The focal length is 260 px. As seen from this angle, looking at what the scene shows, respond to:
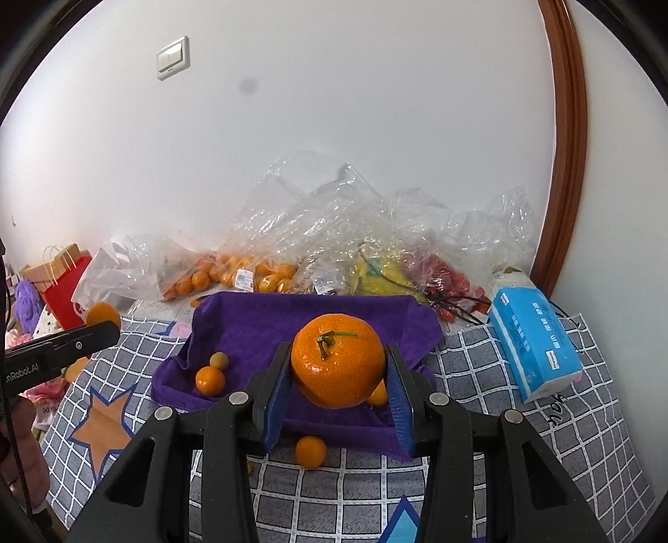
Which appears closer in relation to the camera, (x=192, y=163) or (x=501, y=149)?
(x=501, y=149)

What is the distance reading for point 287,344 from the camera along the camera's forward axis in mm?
112

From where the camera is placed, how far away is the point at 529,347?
237mm

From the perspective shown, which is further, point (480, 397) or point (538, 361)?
point (480, 397)

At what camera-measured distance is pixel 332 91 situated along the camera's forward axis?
347 mm

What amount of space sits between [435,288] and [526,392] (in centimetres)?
21.2

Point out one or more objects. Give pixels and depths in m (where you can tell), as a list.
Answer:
- stemmed mandarin (338,361): 0.096 m
- wall switch (172,57)
- whole blue tissue pack (535,351): 0.228 m

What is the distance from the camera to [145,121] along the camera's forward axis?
1.193 ft

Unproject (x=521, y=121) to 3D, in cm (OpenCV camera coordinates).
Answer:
(34.7, -31.0, 32.3)

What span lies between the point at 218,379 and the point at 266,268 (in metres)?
0.231

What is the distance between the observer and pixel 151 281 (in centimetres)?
37.0

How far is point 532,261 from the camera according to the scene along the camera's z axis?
489mm

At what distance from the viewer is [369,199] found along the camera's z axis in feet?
1.414

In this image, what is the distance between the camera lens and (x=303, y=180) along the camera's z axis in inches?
17.58

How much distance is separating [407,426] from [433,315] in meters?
0.294

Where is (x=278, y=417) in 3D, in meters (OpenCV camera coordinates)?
(-0.021, 0.046, 0.079)

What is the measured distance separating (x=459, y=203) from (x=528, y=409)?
37.6cm

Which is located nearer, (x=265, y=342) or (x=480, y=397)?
(x=480, y=397)
